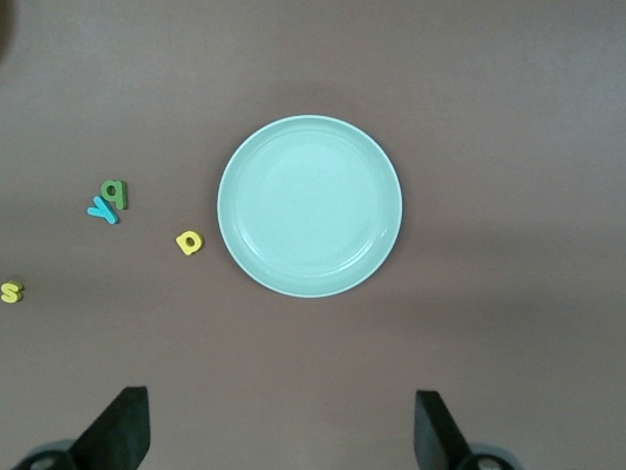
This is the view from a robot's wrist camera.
Query: How far does the point at (253,163) lie from the point of view of this shot? Tell me briefly.
Result: Around 19.4 in.
Query: Distance of the point at (421,7) from the lens? Tell me briefly.
Result: 18.3 in from the camera.
Query: Please tell me the depth of the green plate at (310,205) as seen from the camera. Tell me briefly.
Result: I'd estimate 20.0 in.
Query: Where along the depth axis is the point at (618,231), counting from the camera? Tell me briefly.
Result: It's about 20.2 in away.
Query: How far away does the point at (162,458) sit from the point where this was shot? Tell me briefly.
Result: Around 23.3 in.
Query: Calculate the distance from the point at (162,458) to the green plate at (310,205). Tell me briefly.
Result: About 15.3 in.
Query: Is the point at (518,232) at less than 10 in from the camera?
Result: no
